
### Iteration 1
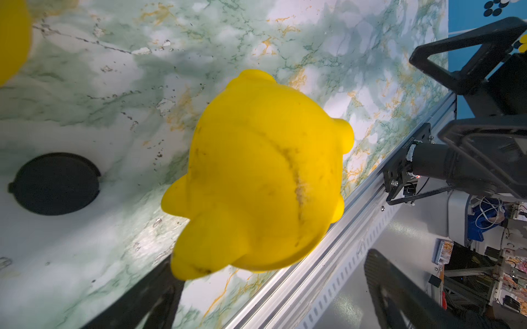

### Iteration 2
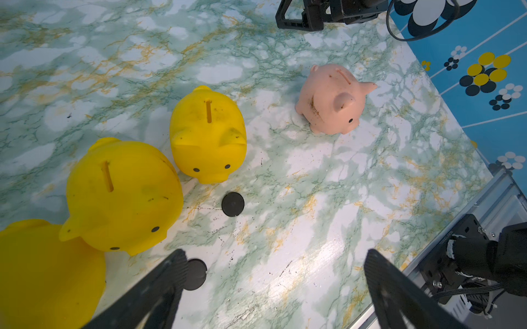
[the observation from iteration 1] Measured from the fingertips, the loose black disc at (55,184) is 5 inches away.
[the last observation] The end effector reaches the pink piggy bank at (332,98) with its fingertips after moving 4 inches right, 1 inch up and 9 inches forward.
